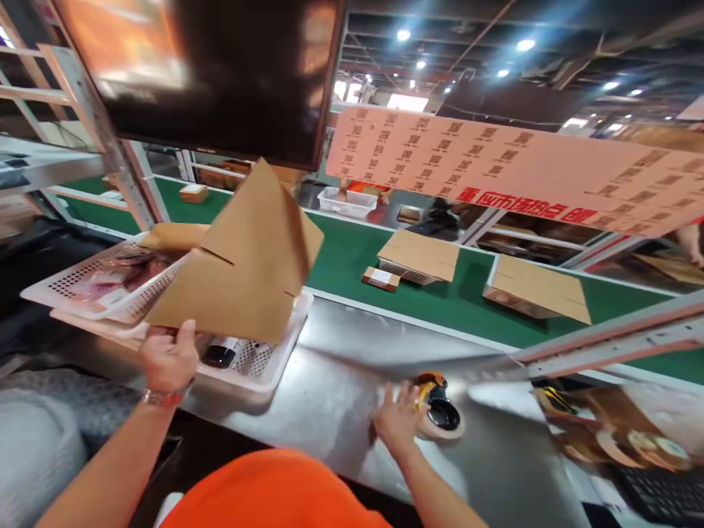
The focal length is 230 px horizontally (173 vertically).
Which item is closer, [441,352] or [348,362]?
[348,362]

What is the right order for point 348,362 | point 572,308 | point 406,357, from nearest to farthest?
point 348,362 → point 406,357 → point 572,308

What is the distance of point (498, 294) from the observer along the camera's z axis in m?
1.253

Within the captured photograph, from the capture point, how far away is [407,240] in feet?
4.486

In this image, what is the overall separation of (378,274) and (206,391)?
84.9cm

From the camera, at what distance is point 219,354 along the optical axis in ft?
1.969

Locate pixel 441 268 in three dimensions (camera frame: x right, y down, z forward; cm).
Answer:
(39.9, 2.4, 119.8)

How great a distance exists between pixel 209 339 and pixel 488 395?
0.916 metres

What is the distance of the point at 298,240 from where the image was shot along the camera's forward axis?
548 millimetres

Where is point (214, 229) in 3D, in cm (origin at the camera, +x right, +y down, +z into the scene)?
(-21.5, -7.3, 32.8)

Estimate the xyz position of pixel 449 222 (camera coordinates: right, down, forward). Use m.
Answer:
(0.711, -0.422, 1.959)

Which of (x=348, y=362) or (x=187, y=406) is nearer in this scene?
(x=187, y=406)

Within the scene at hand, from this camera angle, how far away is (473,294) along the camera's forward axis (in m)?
1.332

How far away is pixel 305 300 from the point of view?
2.552ft

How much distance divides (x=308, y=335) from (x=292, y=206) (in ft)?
1.969

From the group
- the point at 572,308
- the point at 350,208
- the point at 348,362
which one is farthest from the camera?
the point at 350,208

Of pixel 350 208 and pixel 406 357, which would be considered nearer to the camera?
pixel 406 357

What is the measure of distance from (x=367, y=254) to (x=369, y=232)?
18.1cm

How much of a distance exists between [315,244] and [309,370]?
0.520 meters

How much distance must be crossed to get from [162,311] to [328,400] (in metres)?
0.604

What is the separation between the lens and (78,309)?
0.450 meters

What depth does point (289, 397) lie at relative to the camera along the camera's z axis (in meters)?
0.627

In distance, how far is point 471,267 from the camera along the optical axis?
4.947 ft
